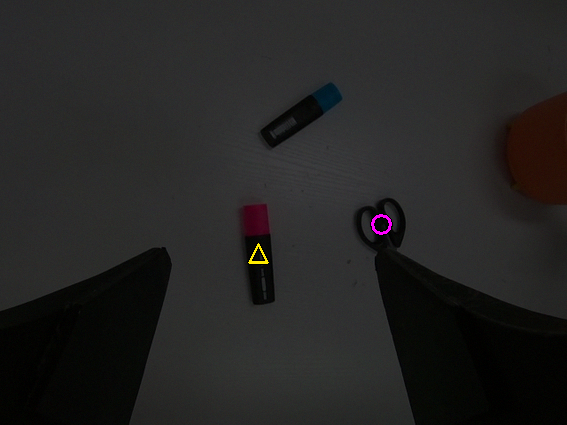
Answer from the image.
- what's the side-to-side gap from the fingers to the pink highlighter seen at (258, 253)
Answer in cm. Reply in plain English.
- The lateral move that lines the hand up with the pink highlighter seen at (258, 253) is 2.2 centimetres to the left.
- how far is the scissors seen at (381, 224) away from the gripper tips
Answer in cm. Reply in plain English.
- From the end effector fingertips to the scissors seen at (381, 224) it is 28.8 centimetres.
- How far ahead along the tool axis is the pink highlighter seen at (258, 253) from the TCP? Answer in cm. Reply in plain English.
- Moving straight along its axis, the tool tip reaches the level of the pink highlighter seen at (258, 253) after 11.5 centimetres.
